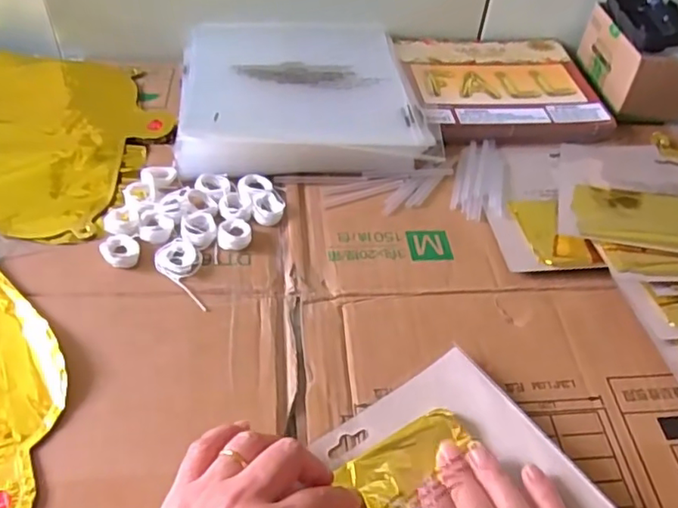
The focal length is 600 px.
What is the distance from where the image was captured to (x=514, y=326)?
17.04 inches

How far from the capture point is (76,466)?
0.347 metres

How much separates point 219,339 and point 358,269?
11.8 centimetres

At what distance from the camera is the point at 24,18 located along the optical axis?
2.135 ft

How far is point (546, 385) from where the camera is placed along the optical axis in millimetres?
402

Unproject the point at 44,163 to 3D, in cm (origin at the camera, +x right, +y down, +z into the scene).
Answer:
(-25.1, -7.7, 51.5)

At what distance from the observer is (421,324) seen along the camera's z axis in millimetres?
428

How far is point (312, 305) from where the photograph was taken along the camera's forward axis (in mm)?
434

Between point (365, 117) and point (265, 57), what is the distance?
14.4cm

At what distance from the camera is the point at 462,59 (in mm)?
663

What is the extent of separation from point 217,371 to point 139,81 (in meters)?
0.371

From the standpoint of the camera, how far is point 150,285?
1.430 ft

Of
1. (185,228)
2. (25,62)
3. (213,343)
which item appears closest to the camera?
(213,343)

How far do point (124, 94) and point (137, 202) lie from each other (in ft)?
0.579

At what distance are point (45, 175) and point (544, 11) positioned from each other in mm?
554

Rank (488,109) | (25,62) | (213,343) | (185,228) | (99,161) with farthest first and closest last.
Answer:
(25,62), (488,109), (99,161), (185,228), (213,343)

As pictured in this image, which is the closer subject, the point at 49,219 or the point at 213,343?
the point at 213,343

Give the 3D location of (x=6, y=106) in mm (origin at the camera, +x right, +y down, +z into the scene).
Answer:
(-320, -142, 581)

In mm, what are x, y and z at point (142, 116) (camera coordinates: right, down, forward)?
(-189, -133, 581)

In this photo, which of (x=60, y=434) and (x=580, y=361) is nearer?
(x=60, y=434)

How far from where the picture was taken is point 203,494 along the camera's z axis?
11.50 inches

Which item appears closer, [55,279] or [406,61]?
[55,279]

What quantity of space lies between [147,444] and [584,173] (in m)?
0.423
